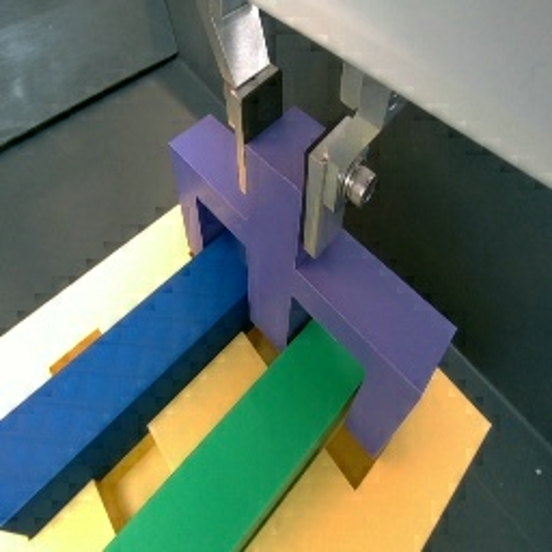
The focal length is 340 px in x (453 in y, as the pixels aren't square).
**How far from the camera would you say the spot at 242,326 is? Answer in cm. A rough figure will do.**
22 cm

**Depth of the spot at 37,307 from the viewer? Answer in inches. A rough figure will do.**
11 in

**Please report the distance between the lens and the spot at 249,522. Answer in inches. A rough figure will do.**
6 in

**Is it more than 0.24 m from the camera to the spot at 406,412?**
no

